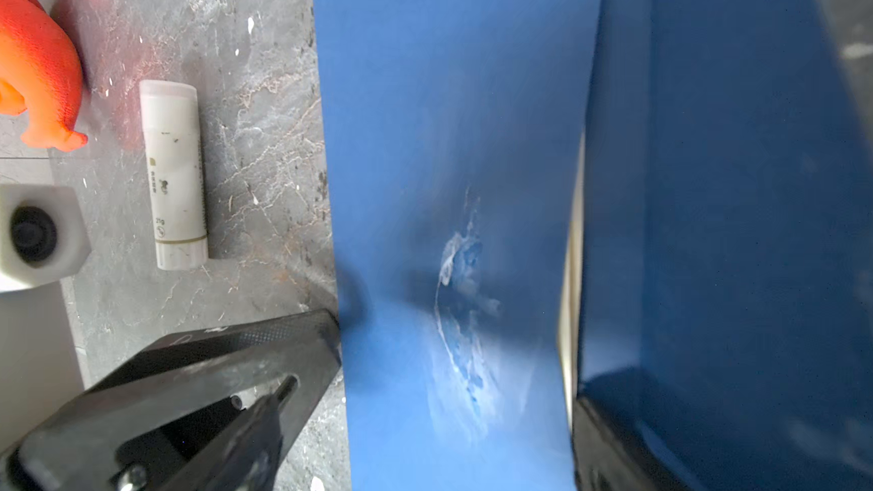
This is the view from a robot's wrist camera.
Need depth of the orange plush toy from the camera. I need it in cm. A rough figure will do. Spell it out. twenty-seven centimetres
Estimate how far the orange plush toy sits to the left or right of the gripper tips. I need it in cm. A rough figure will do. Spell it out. left thirty-two centimetres
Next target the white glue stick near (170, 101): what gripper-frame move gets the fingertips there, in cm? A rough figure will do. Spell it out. left thirteen centimetres / up six centimetres / forward thirteen centimetres
